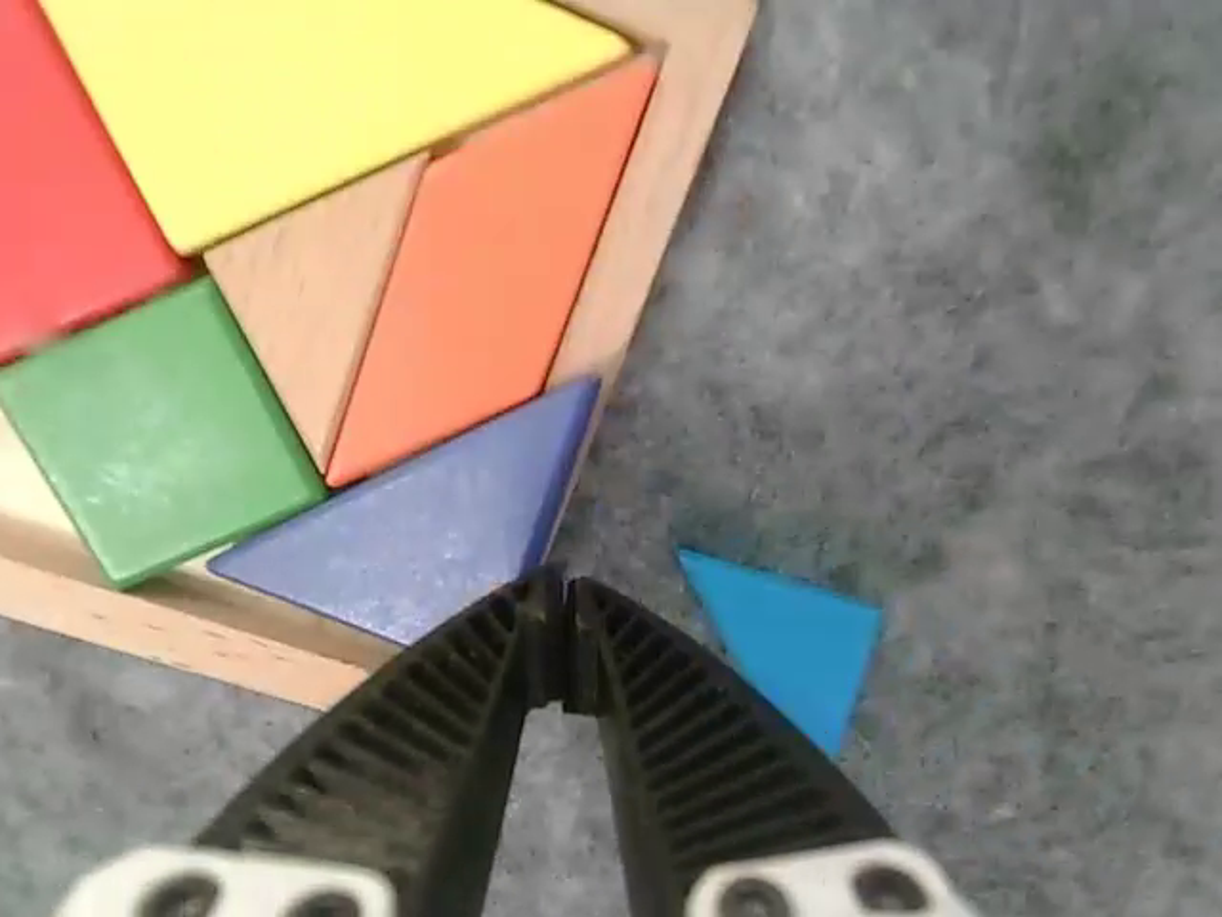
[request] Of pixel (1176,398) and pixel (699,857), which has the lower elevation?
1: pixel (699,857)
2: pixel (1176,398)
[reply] 2
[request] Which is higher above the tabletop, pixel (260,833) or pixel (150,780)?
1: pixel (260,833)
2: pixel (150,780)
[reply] 1
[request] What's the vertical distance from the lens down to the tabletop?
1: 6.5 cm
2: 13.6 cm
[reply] 2
